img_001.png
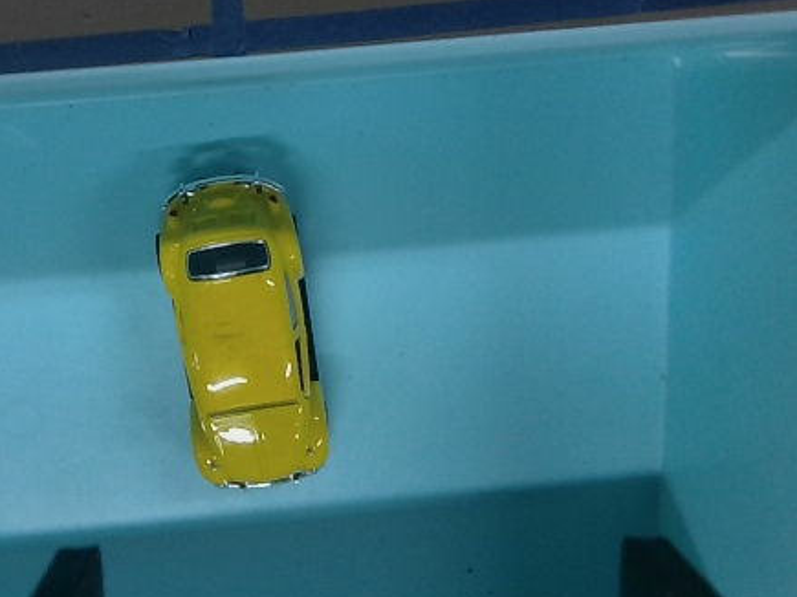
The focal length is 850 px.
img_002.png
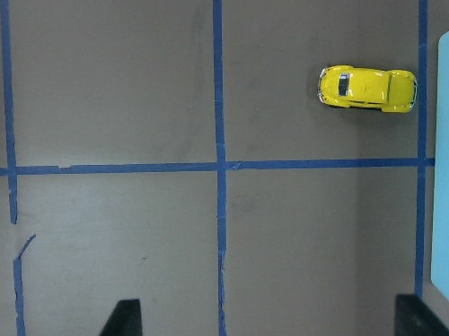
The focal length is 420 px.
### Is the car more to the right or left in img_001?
Left

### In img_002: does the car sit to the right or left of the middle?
Right

